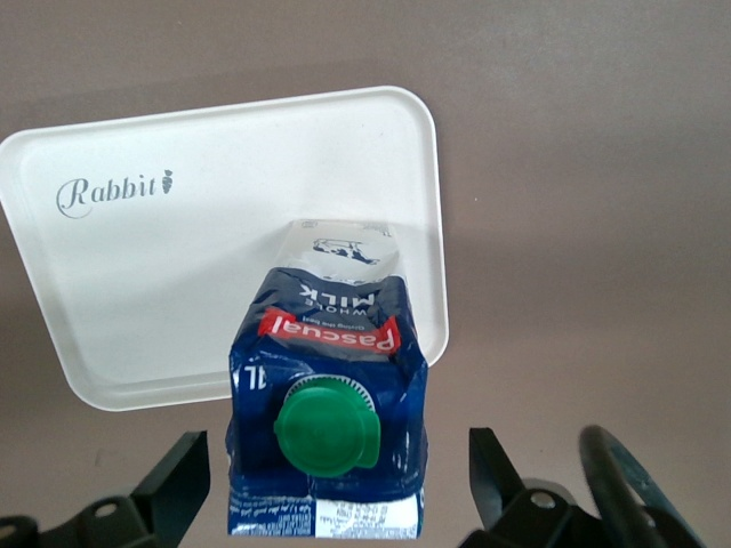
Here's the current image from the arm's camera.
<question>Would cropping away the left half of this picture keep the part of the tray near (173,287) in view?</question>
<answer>no</answer>
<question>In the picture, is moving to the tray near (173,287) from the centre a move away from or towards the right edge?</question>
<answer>away from</answer>
